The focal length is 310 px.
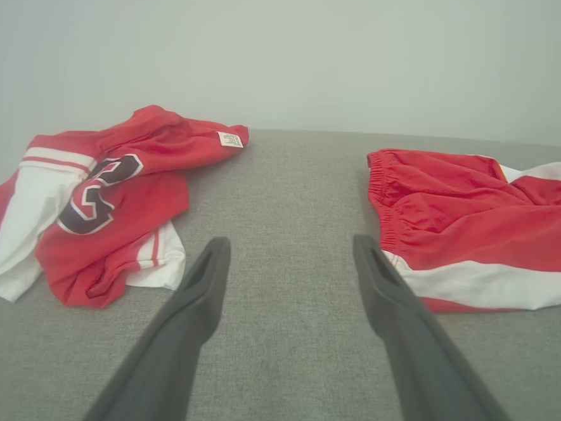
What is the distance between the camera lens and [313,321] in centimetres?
23.1

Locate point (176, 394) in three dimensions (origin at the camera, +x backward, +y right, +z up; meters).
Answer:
(-0.066, -0.022, -0.040)

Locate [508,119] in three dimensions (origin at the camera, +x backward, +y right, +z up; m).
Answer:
(-0.686, 0.527, 0.212)

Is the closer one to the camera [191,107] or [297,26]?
[297,26]

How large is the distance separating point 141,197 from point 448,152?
1.406ft

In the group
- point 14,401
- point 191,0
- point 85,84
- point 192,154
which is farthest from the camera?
point 85,84

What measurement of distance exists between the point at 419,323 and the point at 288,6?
2.109 ft

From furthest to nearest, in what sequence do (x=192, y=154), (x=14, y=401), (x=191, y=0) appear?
(x=191, y=0) → (x=192, y=154) → (x=14, y=401)

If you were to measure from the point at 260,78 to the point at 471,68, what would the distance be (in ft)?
1.441

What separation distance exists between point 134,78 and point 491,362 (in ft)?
2.416

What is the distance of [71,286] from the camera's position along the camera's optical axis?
0.764 ft

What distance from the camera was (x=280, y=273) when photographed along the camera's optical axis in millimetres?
261

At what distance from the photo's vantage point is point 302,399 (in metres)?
0.195

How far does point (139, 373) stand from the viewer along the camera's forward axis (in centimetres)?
6.2

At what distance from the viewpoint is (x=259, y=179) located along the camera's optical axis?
14.51 inches

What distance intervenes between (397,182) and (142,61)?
1.862 ft

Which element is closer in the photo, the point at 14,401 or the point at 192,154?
the point at 14,401

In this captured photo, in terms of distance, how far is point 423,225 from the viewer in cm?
27.0

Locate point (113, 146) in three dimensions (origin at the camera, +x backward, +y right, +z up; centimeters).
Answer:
(-28.0, -14.6, 5.6)

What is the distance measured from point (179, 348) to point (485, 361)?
244mm

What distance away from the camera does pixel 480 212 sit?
0.288 m

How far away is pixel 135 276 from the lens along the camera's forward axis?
24.7cm

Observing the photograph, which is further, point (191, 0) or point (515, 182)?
point (191, 0)
